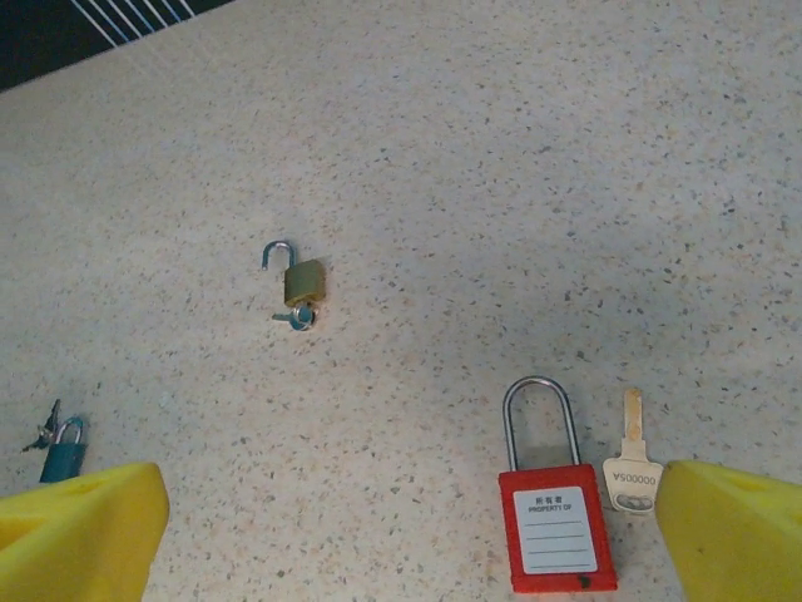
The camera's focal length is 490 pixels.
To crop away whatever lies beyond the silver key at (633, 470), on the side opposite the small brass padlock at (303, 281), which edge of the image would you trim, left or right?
Right.
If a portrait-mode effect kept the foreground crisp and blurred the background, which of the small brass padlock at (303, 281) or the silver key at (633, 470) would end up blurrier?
The small brass padlock.
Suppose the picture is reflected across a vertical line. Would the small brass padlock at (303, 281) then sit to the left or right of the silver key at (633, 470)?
Right.
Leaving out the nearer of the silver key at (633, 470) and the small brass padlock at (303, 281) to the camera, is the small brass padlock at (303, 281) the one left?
Yes.
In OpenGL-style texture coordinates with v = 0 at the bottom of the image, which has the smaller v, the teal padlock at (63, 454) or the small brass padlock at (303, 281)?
The teal padlock.
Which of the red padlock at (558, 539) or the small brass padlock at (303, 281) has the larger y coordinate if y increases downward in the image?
The red padlock.
